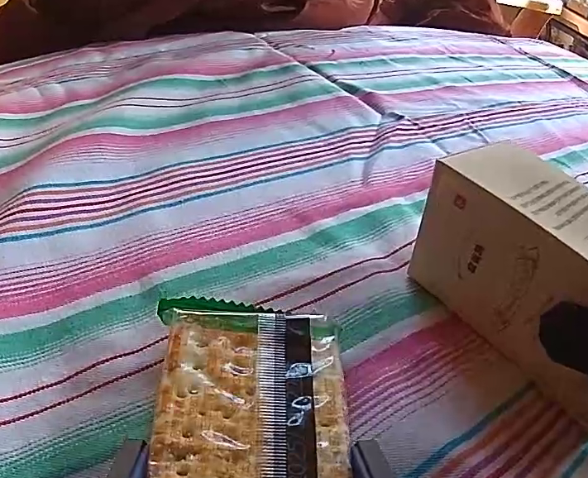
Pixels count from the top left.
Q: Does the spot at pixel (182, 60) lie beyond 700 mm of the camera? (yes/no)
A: no
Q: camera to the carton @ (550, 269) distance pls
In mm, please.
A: 138 mm
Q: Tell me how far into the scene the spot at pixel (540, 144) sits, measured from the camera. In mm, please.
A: 324 mm
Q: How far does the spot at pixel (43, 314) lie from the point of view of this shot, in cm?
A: 14.6 cm
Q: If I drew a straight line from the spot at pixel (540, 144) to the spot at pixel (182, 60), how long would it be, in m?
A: 0.257 m
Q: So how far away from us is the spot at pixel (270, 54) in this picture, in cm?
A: 38.2 cm
